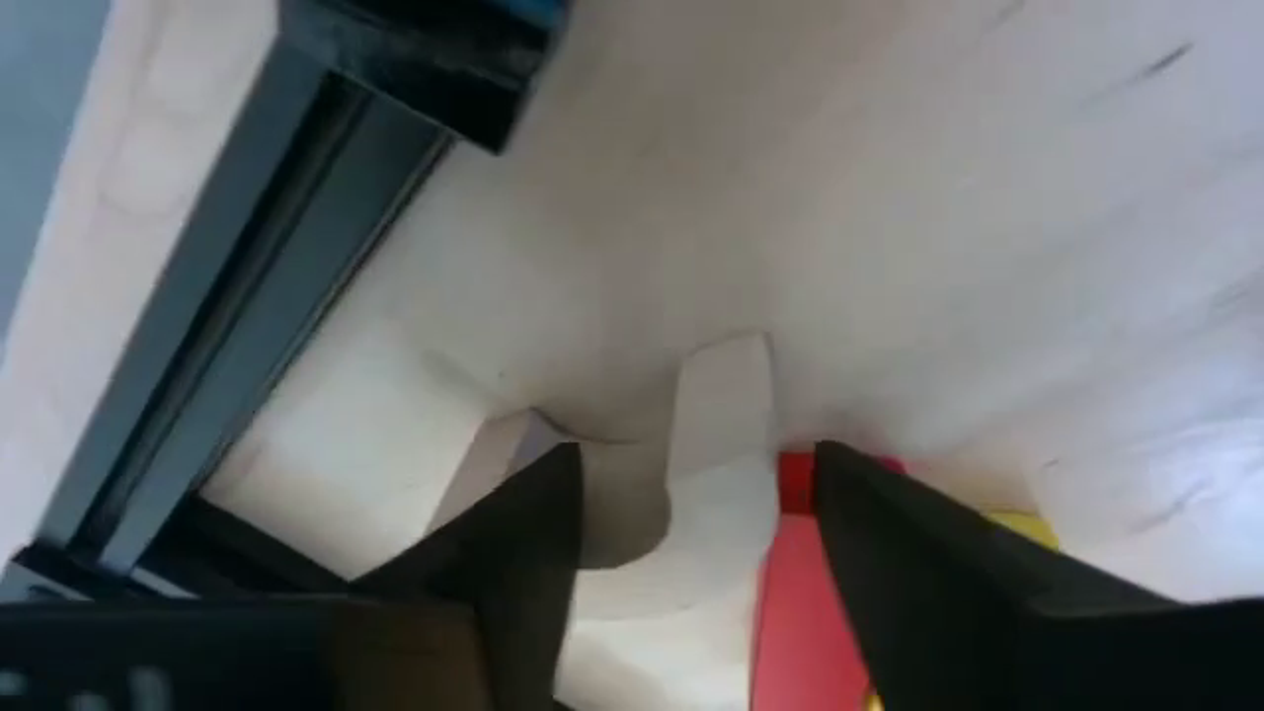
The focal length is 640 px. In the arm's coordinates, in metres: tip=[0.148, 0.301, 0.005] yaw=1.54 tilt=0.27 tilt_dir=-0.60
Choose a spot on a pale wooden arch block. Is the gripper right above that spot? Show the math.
Pale wooden arch block: at (704, 484)
Where the gripper would land: (697, 473)
Error right in the picture ~ 0.002 m
Error up in the picture ~ 0.014 m
Picture right, in the arm's axes = (cos(yaw), sin(yaw)) = (cos(1.54), sin(1.54)) = (0.031, 1.000)
Picture up, in the arm's axes = (-sin(yaw), cos(yaw)) = (-1.000, 0.031)
Move = error right * picture right + error up * picture up = 0.002 * (0.031, 1.000) + 0.014 * (-1.000, 0.031) = (-0.014, 0.002) m
Target = tip + move = (0.148, 0.301) + (-0.014, 0.002) = (0.134, 0.303) m
Length of the move = sqrt((-0.014)**2 + 0.002**2) = 0.014 m
Lined up (within 0.02 m)? 0.014 < 0.02, so yes
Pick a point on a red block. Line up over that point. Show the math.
Red block: at (802, 591)
Where the gripper would land: (697, 473)
Error right in the picture ~ 0.022 m
Error up in the picture ~ -0.029 m
Picture right, in the arm's axes = (cos(yaw), sin(yaw)) = (cos(1.54), sin(1.54)) = (0.031, 1.000)
Picture up, in the arm's axes = (-sin(yaw), cos(yaw)) = (-1.000, 0.031)
Move = error right * picture right + error up * picture up = 0.022 * (0.031, 1.000) + (-0.029) * (-1.000, 0.031) = (0.030, 0.021) m
Target = tip + move = (0.148, 0.301) + (0.030, 0.021) = (0.178, 0.322) m
Length of the move = sqrt(0.030**2 + 0.021**2) = 0.037 m
Lined up to begin with (within 0.02 m)? 0.037 >= 0.02, so no
